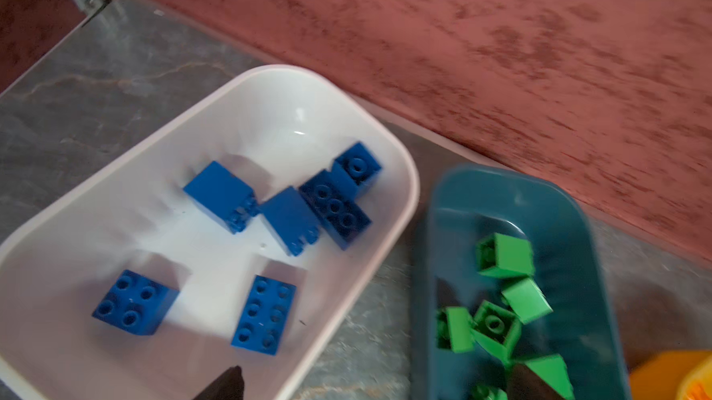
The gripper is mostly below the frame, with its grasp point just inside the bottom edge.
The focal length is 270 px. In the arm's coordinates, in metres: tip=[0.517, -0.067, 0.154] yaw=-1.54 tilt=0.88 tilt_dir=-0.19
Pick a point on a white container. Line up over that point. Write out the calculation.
White container: at (104, 381)
Going straight down, the gripper lands at: (330, 361)
Gap right in the picture ≈ -0.132 m
Gap up in the picture ≈ -0.006 m
Picture right, in the arm's axes = (cos(yaw), sin(yaw)) = (cos(-1.54), sin(-1.54)) = (0.031, -1.000)
Picture up, in the arm's axes = (-sin(yaw), cos(yaw)) = (1.000, 0.031)
Move = gap right * picture right + gap up * picture up = -0.132 * (0.031, -1.000) + (-0.006) * (1.000, 0.031) = (-0.010, 0.132) m
Target = tip + move = (0.517, -0.067) + (-0.010, 0.132) = (0.507, 0.065) m
Length of the move = sqrt((-0.010)^2 + 0.132^2) = 0.132 m
Lined up before moving (within 0.02 m)? 0.132 >= 0.02, so no
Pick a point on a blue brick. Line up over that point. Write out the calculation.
Blue brick: at (270, 298)
Going straight down, the gripper lands at: (330, 361)
Gap right in the picture ≈ -0.049 m
Gap up in the picture ≈ 0.043 m
Picture right, in the arm's axes = (cos(yaw), sin(yaw)) = (cos(-1.54), sin(-1.54)) = (0.031, -1.000)
Picture up, in the arm's axes = (-sin(yaw), cos(yaw)) = (1.000, 0.031)
Move = gap right * picture right + gap up * picture up = -0.049 * (0.031, -1.000) + 0.043 * (1.000, 0.031) = (0.041, 0.050) m
Target = tip + move = (0.517, -0.067) + (0.041, 0.050) = (0.558, -0.017) m
Length of the move = sqrt(0.041^2 + 0.050^2) = 0.065 m
Lined up before moving (within 0.02 m)? 0.065 >= 0.02, so no
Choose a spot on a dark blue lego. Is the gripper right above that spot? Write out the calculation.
Dark blue lego: at (292, 220)
Going straight down, the gripper lands at: (330, 361)
Gap right in the picture ≈ -0.038 m
Gap up in the picture ≈ 0.096 m
Picture right, in the arm's axes = (cos(yaw), sin(yaw)) = (cos(-1.54), sin(-1.54)) = (0.031, -1.000)
Picture up, in the arm's axes = (-sin(yaw), cos(yaw)) = (1.000, 0.031)
Move = gap right * picture right + gap up * picture up = -0.038 * (0.031, -1.000) + 0.096 * (1.000, 0.031) = (0.095, 0.041) m
Target = tip + move = (0.517, -0.067) + (0.095, 0.041) = (0.612, -0.026) m
Length of the move = sqrt(0.095^2 + 0.041^2) = 0.103 m
Lined up (within 0.02 m)? 0.103 >= 0.02, so no
